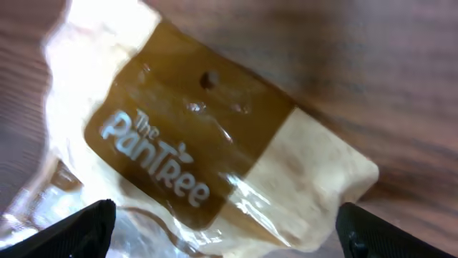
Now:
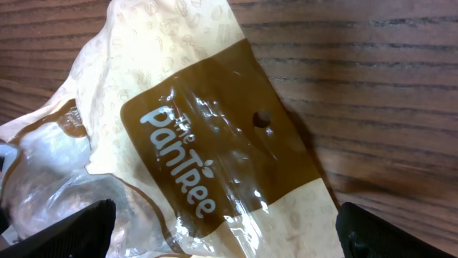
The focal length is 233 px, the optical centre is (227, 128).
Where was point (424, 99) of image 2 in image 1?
out of view
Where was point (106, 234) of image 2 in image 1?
on the gripper
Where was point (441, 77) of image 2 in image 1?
out of view
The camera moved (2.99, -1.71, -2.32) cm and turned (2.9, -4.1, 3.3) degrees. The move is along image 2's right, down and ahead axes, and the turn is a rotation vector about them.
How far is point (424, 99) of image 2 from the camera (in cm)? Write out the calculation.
Same point in image 1: out of view, so can't triangulate
Depth ≈ 8.4 cm
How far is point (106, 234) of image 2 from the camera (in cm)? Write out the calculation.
Same point in image 1: it moves with the camera, so can't triangulate
Depth ≈ 9.1 cm
